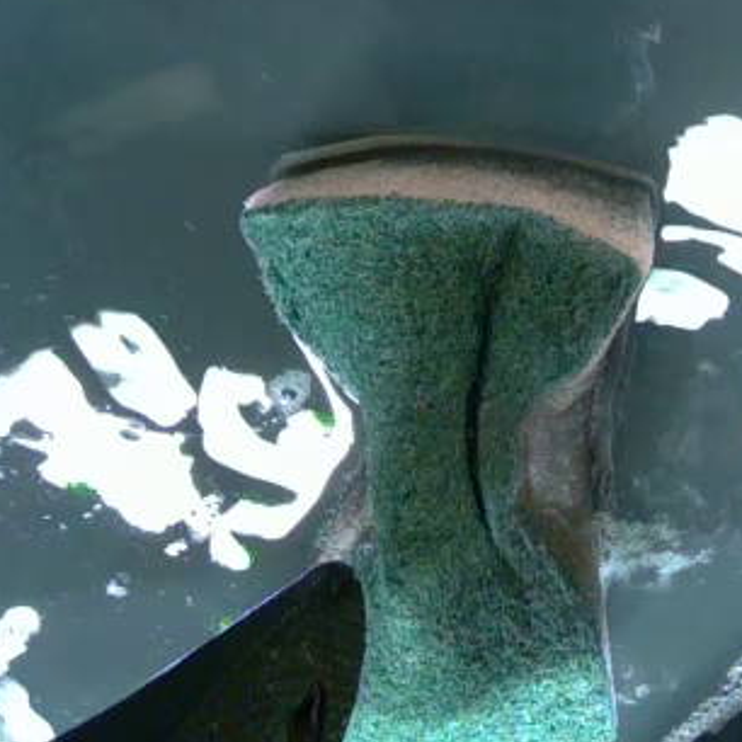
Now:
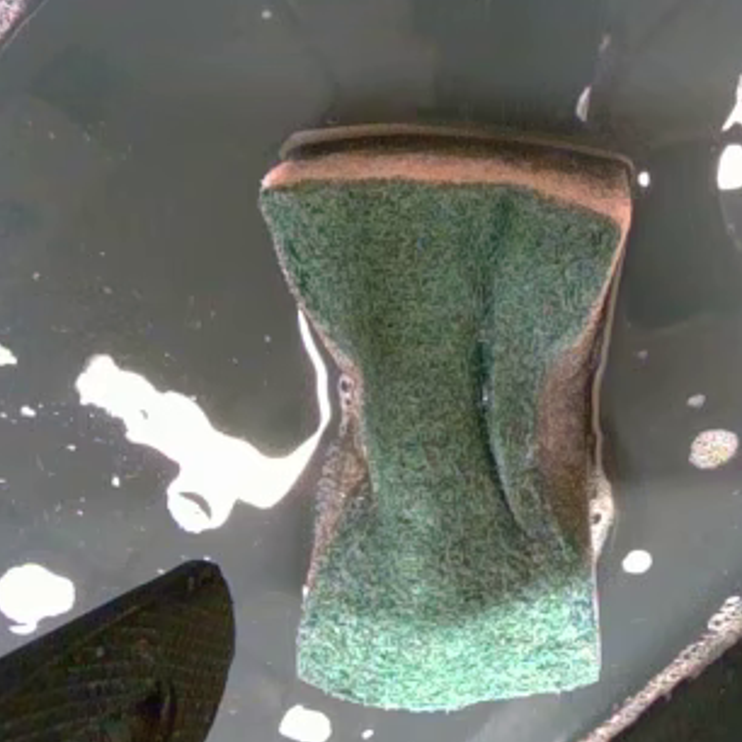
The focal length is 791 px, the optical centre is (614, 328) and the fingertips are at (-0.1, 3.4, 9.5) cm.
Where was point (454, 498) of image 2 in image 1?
[452, 551]
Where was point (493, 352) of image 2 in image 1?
[484, 390]
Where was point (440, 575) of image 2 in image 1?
[437, 639]
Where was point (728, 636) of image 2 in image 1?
out of view
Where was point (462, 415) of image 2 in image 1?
[458, 460]
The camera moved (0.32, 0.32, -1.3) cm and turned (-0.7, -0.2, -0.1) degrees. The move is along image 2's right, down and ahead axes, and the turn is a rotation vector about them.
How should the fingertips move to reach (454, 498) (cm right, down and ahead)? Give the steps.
In image 1: (452, 551)
Lens distortion: small
Without the rotation = (452, 551) rotated by (0.7, 0.2, 0.1) degrees = (455, 540)
Disparity in y = 540 − 498 = 42 px
Pixels from centre = 540 − 328 = 212 px
Depth = (focal length × move down − pixels from centre × move ahead) ÷ disparity = (791 × 0.32 − 212 × (-1.3)) ÷ 42 = (253.12 − (-275.6)) ÷ 42 = 528.72 ÷ 42 = 12.6 cm
Right of the camera = (x − centre x) × depth ÷ focal length = (454 − 614) × 12.6 ÷ 791 = -2.5 cm
Down from the camera = (y − centre y) × depth ÷ focal length = (498 − 328) × 12.6 ÷ 791 = 2.7 cm
Offset = (right, down, depth) − fingertips = (-2.5, 2.7, 12.6) − (-0.1, 3.4, 9.5) = (-2.4, -0.7, 3.1) cm
Between the fingers? no
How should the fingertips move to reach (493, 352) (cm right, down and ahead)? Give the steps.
In image 1: (484, 390)
Lens distortion: small
Without the rotation = (484, 390) rotated by (0.7, 0.2, 0.1) degrees = (487, 380)
Disparity in y = 380 − 352 = 28 px
Pixels from centre = 380 − 328 = 52 px
Depth = (focal length × move down − pixels from centre × move ahead) ÷ disparity = (791 × 0.32 − 52 × (-1.3)) ÷ 28 = (253.12 − (-67.6)) ÷ 28 = 320.72 ÷ 28 = 11.5 cm
Right of the camera = (x − centre x) × depth ÷ focal length = (493 − 614) × 11.5 ÷ 791 = -1.8 cm
Down from the camera = (y − centre y) × depth ÷ focal length = (352 − 328) × 11.5 ÷ 791 = 0.3 cm
Offset = (right, down, depth) − fingertips = (-1.8, 0.3, 11.5) − (-0.1, 3.4, 9.5) = (-1.7, -3.1, 2.0) cm
Between the fingers? no
